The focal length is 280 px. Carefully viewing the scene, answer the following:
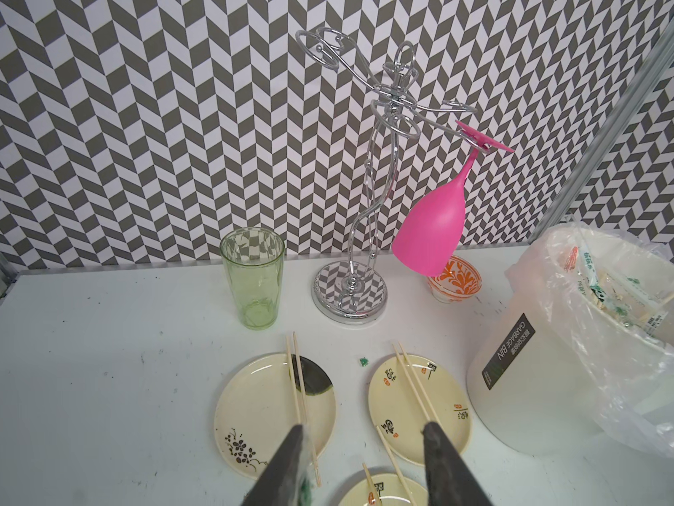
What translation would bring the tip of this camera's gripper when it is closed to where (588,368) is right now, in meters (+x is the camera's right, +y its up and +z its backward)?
(0.227, -0.043, -0.152)

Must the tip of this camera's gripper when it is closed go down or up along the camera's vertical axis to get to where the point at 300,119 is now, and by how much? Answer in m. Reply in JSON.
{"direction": "up", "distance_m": 0.255}

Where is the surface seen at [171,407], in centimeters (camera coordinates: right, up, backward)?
(-21.4, -18.9, -36.6)

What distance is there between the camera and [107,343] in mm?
423

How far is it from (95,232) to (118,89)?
236 millimetres

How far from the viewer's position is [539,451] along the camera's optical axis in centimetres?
35.3

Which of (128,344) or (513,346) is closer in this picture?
(513,346)

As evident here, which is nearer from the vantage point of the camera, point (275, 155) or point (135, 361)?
point (135, 361)

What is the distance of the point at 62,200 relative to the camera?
1.534 ft

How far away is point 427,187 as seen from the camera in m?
0.618

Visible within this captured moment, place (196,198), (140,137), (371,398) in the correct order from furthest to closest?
(196,198)
(140,137)
(371,398)

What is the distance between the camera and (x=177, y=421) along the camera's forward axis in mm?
354

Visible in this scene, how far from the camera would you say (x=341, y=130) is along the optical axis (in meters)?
0.498

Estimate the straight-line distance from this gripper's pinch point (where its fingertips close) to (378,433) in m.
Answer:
0.328

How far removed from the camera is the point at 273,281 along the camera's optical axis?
1.367 ft

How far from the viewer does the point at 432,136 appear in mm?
547

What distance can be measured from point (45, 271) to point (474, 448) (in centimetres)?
74.3

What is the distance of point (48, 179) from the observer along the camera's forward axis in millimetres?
447

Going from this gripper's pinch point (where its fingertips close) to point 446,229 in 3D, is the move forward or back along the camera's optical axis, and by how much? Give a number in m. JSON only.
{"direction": "forward", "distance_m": 0.272}

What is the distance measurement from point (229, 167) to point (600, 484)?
0.707 meters

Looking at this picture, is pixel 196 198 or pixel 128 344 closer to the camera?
pixel 128 344

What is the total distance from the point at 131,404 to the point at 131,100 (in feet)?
1.239

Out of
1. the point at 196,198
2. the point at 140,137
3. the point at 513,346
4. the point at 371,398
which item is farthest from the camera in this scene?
the point at 196,198

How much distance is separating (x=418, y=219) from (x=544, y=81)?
401 mm

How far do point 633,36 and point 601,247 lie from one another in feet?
1.500

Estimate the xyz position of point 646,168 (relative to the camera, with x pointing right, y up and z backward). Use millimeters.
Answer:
(648, 168, -569)

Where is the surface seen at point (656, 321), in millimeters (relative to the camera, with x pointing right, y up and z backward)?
(363, -71, -297)
